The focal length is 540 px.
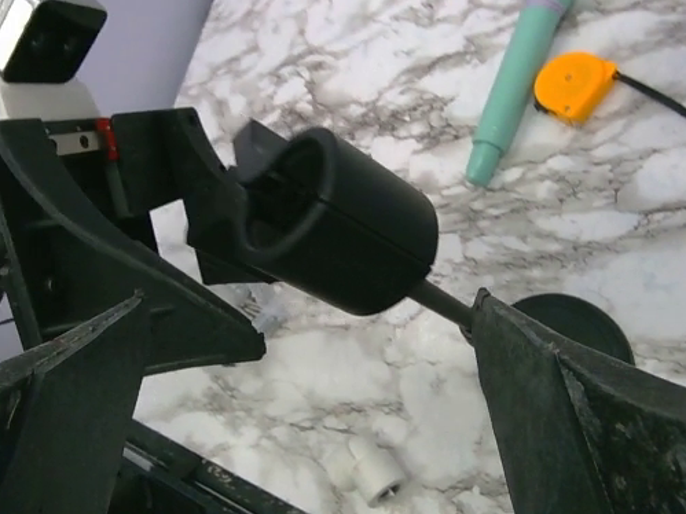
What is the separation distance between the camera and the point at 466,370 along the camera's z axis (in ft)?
1.465

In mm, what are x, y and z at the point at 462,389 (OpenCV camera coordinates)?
(97, 108, 444)

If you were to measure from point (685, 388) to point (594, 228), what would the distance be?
0.367 metres

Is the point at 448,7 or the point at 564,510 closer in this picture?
the point at 564,510

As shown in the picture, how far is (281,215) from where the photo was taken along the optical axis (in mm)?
165

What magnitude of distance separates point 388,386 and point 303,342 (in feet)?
0.367

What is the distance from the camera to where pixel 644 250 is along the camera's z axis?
0.397 m

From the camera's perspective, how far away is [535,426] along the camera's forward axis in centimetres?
10.8

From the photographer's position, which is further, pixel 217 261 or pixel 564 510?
pixel 217 261

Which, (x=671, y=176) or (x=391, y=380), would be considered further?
(x=391, y=380)

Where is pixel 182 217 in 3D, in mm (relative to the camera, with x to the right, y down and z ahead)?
(-224, -55, 746)

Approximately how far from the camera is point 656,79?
1.411 feet

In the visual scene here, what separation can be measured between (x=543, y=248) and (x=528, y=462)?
0.355 metres

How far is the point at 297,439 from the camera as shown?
0.522m

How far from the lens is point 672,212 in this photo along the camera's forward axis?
1.293 feet

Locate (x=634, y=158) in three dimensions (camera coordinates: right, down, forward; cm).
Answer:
(22.7, -7.7, 42.1)

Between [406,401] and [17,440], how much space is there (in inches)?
16.07

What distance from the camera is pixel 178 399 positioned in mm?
636

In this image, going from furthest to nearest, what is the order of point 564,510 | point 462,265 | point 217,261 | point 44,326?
point 462,265 → point 217,261 → point 44,326 → point 564,510

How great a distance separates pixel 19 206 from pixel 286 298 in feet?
1.312

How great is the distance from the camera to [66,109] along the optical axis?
0.235 metres

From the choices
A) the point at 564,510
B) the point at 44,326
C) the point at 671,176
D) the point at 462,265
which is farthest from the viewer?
the point at 462,265

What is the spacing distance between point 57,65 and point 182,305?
121mm
